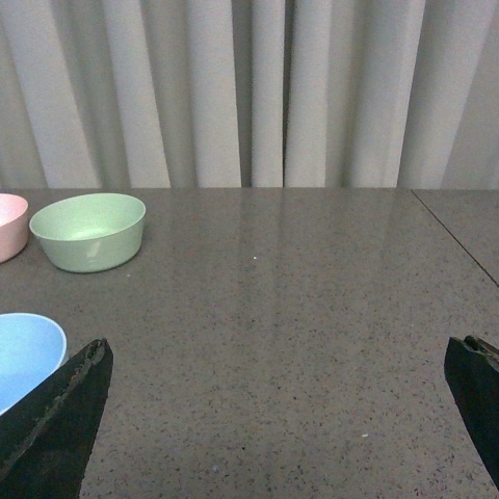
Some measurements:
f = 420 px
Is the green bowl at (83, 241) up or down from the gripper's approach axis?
Shift down.
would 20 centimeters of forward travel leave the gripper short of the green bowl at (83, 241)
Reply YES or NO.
YES
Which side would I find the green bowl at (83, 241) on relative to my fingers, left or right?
Confirmed: left.
